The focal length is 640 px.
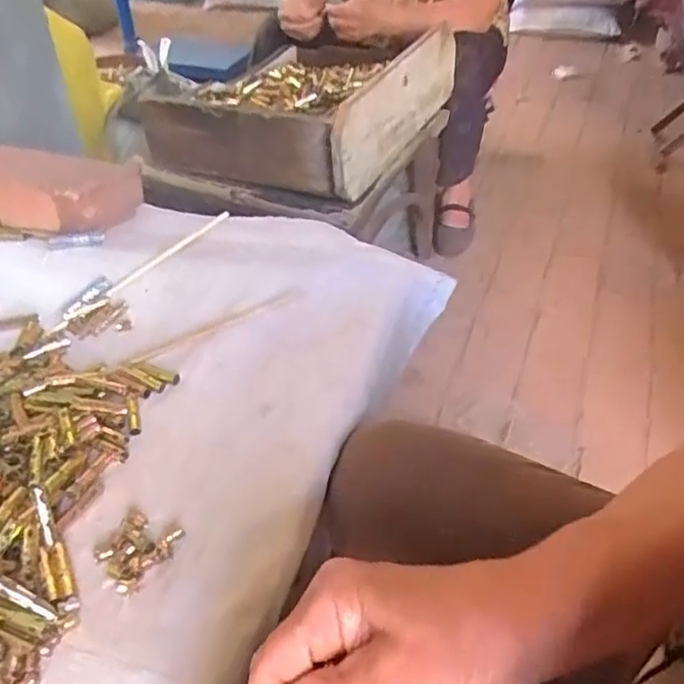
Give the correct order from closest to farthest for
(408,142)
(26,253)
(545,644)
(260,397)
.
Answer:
(545,644)
(260,397)
(26,253)
(408,142)

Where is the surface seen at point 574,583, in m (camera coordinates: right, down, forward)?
(0.098, 0.102, 0.273)

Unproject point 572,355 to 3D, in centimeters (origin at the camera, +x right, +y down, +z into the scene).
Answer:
(49.8, 2.9, 139.9)

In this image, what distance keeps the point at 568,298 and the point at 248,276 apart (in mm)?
1063

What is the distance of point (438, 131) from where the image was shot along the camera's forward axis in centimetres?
126.8

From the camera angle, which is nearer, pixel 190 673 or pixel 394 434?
pixel 190 673

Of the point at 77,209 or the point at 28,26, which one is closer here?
the point at 77,209

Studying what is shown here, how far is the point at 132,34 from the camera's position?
7.426 feet

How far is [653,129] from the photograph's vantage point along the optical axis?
1.992m

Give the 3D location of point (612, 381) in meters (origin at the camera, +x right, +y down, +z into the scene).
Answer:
(0.578, 0.085, 1.383)

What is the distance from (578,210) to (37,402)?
1.510 metres

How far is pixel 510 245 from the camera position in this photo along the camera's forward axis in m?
1.553

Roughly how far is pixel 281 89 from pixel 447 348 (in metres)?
0.612

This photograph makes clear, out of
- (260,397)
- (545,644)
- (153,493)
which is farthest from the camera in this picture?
(260,397)

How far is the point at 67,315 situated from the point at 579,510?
440 millimetres

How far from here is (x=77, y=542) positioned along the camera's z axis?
15.71 inches

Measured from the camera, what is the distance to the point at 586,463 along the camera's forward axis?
44.74 inches

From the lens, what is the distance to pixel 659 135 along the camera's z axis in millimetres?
1995

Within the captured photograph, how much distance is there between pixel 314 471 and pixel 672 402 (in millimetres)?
1011

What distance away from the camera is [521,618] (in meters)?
0.259

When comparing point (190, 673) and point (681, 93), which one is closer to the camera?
point (190, 673)

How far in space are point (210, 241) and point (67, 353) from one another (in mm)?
172

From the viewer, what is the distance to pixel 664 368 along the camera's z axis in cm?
121.9
